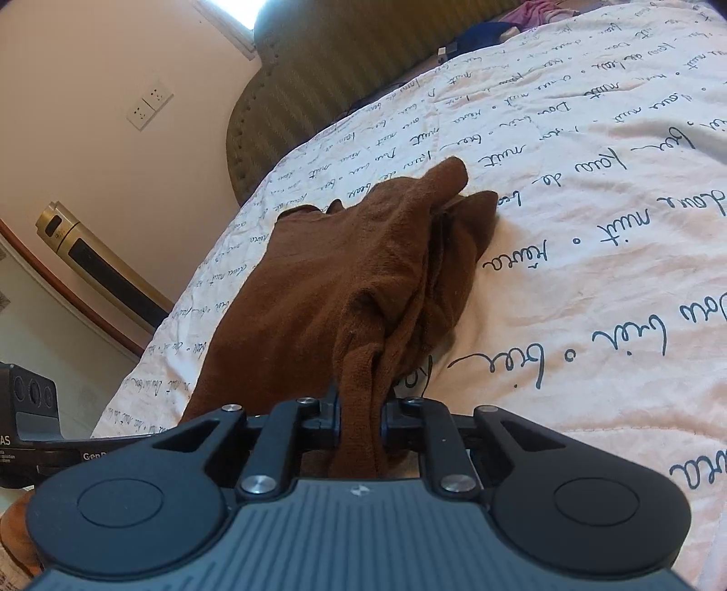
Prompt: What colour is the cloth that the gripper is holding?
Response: The cloth is brown.

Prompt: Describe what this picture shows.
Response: A gripper holds a piece of fabric above a bed covered with a white sheet patterned with handwriting-like script, with a padded headboard and a wall behind it.

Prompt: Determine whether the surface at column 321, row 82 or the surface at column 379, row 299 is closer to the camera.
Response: surface at column 379, row 299

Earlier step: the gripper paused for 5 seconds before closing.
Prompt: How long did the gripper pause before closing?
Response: It paused for 5 seconds.

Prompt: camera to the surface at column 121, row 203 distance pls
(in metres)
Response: 0.970

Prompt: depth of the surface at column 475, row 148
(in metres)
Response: 0.300

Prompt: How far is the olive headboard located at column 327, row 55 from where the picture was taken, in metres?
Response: 0.967

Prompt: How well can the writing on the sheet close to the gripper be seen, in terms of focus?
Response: Sharp and clear.

